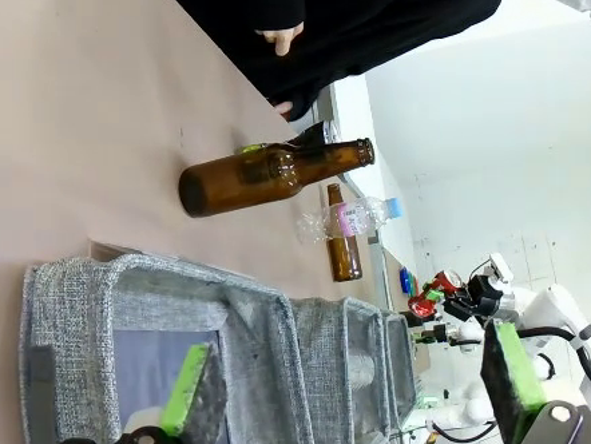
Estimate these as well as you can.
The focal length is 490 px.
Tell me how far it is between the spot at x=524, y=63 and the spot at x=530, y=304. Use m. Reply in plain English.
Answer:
~2.05m
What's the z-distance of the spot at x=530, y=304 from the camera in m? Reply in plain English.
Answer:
Depth: 1.01m.
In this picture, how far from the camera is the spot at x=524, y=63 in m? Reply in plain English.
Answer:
About 2.53m.
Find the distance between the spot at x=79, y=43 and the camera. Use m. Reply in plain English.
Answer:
The spot at x=79, y=43 sits about 0.36m away.
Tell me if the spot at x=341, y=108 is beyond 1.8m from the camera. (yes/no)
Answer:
No.
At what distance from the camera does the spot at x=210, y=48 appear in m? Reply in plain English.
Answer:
It's 0.59m away.
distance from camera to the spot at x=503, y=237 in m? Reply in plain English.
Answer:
Close to 3.71m.
